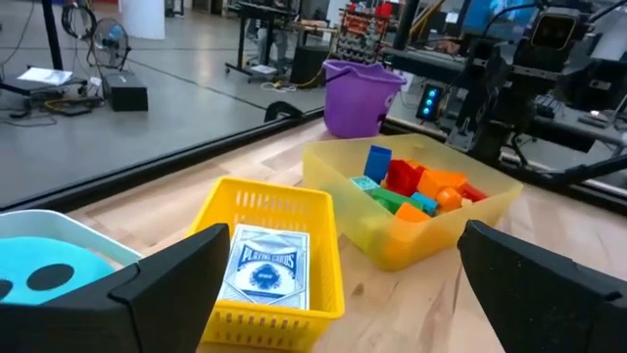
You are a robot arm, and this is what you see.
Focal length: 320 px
In this picture, how far from the camera is the blue-and-white patterned card box at pixel [265, 270], in mm? Roughly is fine. Spell it out.
=> two hundred thirty-seven millimetres
In image terms, is the blue-and-white patterned card box at pixel [265, 270] left of the end effector? Answer yes or no.
=> yes
How far above or below the gripper's pointing line is the blue-and-white patterned card box at pixel [265, 270] in the wrist camera image, in mm? Roughly is fine. Spell it out.
=> down by eighty-nine millimetres
